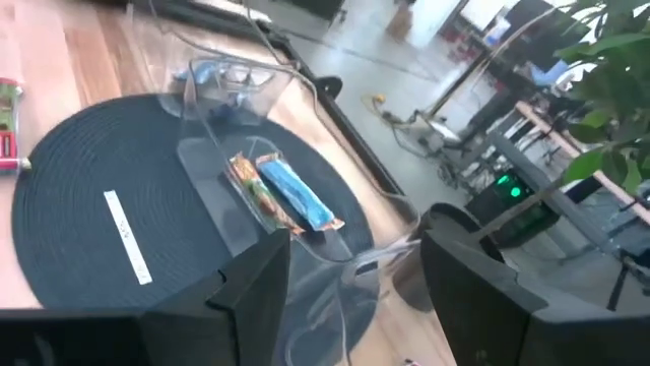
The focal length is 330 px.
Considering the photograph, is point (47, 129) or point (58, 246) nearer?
point (58, 246)

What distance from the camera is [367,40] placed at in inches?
185.19

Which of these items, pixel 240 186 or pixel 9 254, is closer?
pixel 9 254

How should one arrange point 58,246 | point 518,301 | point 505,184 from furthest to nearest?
1. point 505,184
2. point 58,246
3. point 518,301

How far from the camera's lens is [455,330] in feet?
0.277

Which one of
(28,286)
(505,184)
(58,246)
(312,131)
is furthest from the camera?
(505,184)

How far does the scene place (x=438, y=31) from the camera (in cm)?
437.1

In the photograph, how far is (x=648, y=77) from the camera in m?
0.253

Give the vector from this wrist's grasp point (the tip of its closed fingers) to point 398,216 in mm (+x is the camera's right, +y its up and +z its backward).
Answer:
(109, -31, -421)

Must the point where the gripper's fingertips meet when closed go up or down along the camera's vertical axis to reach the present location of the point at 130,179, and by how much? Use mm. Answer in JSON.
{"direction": "up", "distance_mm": 24}

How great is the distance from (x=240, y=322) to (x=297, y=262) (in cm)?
29.1

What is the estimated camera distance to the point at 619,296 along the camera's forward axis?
289.2 centimetres

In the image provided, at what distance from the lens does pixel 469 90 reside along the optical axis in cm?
343.3

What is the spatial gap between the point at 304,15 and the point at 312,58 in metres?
1.218

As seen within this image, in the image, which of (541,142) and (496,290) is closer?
(496,290)

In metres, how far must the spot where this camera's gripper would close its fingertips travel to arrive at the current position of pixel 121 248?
0.243

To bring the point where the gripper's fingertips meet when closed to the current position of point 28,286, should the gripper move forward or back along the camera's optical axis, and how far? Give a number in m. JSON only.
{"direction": "forward", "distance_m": 0.113}

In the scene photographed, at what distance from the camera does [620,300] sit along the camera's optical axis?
2.867m

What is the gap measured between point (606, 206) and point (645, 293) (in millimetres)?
1167

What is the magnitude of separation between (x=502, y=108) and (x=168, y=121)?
324.4 cm

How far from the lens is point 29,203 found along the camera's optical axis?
0.257 m

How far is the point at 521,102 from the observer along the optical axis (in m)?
2.836

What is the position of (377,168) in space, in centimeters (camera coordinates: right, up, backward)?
(9.2, 2.9, -57.6)

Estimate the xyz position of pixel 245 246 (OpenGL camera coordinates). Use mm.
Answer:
(-81, -63, -336)

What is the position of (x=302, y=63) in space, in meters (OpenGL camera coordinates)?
(-0.050, 0.267, -0.721)

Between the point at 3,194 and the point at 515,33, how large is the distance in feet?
11.291

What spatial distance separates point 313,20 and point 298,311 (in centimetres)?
460.6
